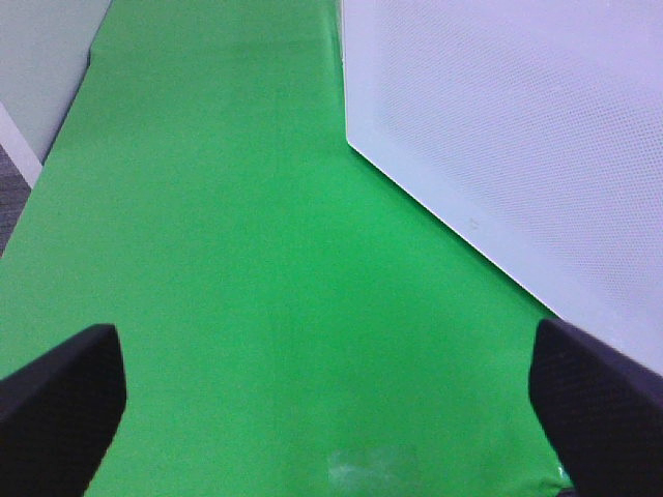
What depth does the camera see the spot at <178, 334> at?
Estimated at 420 millimeters.
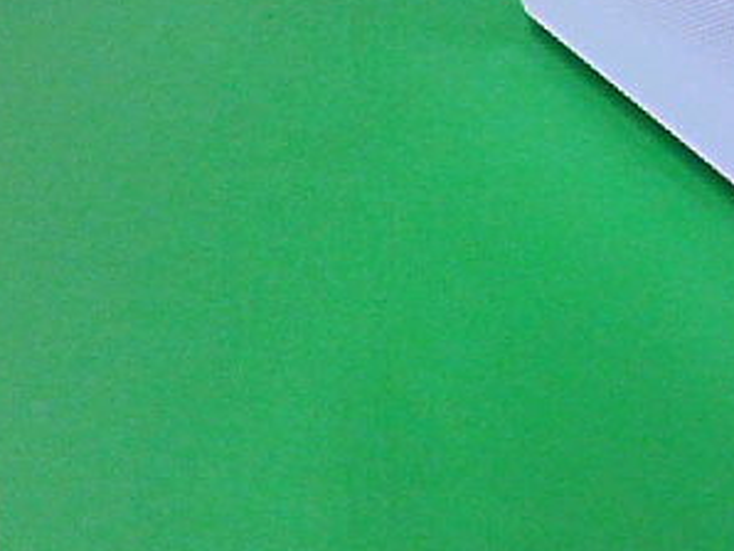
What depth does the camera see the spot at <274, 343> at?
Estimated at 460 millimeters.
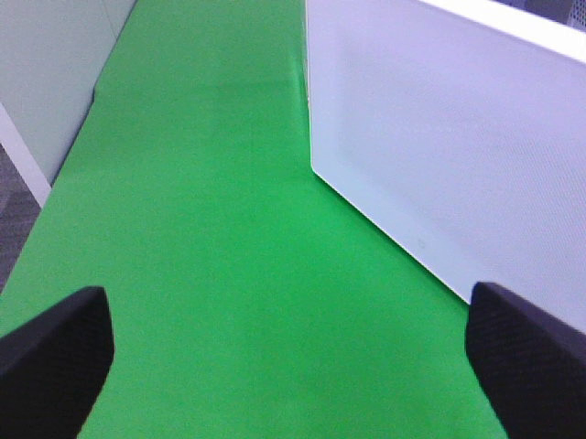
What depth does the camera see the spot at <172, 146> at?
Estimated at 657 millimeters.
